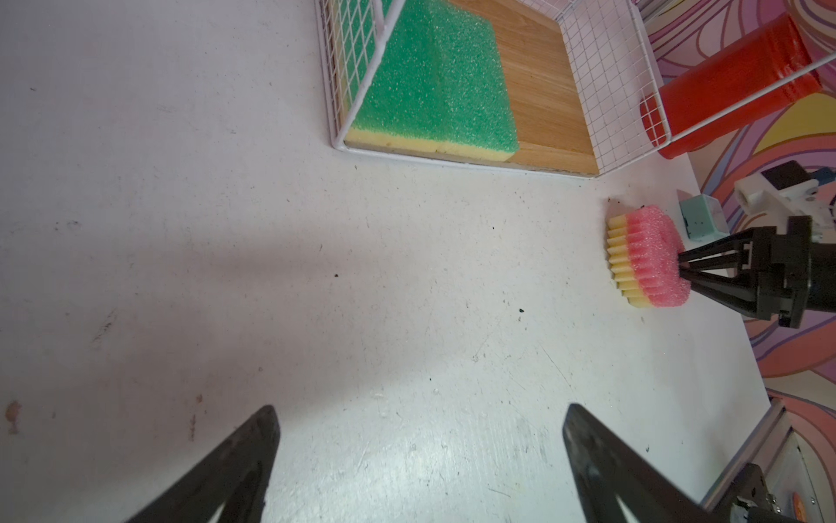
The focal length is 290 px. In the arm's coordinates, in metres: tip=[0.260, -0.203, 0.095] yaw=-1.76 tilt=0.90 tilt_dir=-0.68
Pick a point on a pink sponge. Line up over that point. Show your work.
Pink sponge: pixel (645, 242)
Spot straight below the gripper: (345, 393)
Error right in the picture ≈ 0.294 m
Error up in the picture ≈ 0.120 m
Picture right, in the arm's axes = (cos(yaw), sin(yaw)) = (cos(-1.76), sin(-1.76)) = (-0.188, -0.982)
Picture up, in the arm's axes = (-sin(yaw), cos(yaw)) = (0.982, -0.188)
Move = error right × picture right + error up × picture up = 0.294 × (-0.188, -0.982) + 0.120 × (0.982, -0.188) = (0.063, -0.311) m
Goal = tip + move = (0.260, -0.203) + (0.063, -0.311) = (0.323, -0.514) m
Length of the move = √(0.063² + (-0.311)²) = 0.317 m
Lined up to begin with (within 0.02 m)? 0.317 ≥ 0.02, so no
